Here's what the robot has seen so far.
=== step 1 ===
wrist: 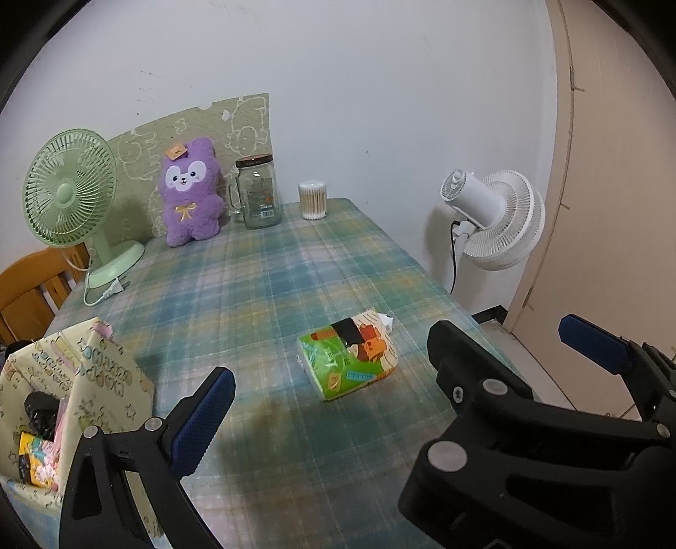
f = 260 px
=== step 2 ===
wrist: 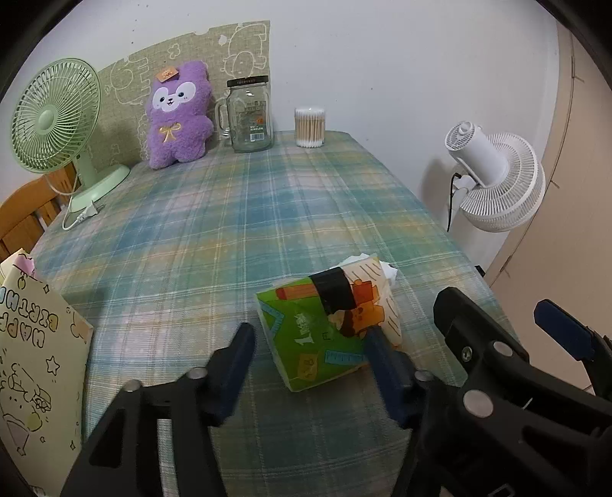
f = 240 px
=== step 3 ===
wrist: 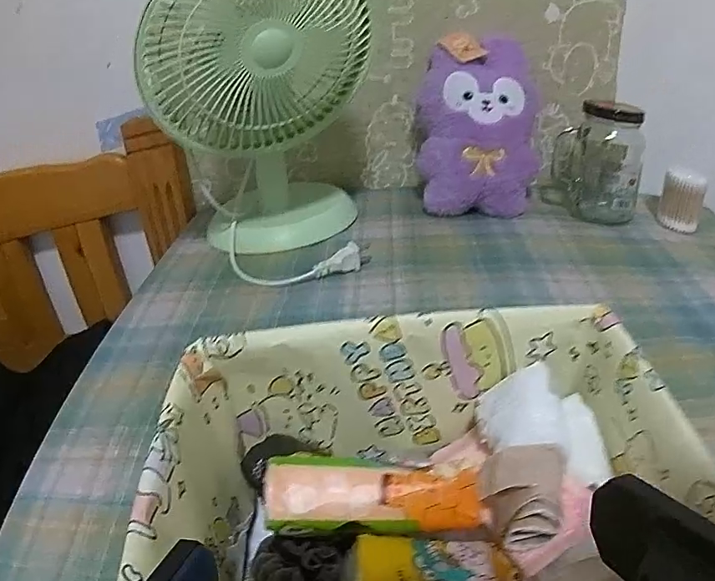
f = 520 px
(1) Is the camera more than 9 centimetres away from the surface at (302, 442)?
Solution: yes
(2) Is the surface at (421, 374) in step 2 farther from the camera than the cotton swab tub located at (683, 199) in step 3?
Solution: no
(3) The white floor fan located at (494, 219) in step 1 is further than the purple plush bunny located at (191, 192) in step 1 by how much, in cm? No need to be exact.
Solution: ~13 centimetres
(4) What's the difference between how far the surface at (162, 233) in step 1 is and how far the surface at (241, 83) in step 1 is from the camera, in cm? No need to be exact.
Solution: ~13 centimetres
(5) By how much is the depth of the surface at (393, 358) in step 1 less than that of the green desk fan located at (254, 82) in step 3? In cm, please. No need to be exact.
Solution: 20 centimetres
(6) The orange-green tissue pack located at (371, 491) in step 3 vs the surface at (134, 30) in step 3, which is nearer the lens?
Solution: the orange-green tissue pack located at (371, 491) in step 3
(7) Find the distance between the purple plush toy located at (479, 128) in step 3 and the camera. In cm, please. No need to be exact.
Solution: ~53 centimetres
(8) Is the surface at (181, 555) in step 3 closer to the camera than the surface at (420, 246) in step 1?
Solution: yes
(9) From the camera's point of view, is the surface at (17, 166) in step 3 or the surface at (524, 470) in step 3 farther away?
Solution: the surface at (17, 166) in step 3
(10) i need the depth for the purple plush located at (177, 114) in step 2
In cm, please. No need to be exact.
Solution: ~30 centimetres
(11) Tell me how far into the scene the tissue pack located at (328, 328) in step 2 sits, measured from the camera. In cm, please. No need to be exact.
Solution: ~11 centimetres
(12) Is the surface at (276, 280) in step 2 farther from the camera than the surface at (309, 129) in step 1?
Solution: no
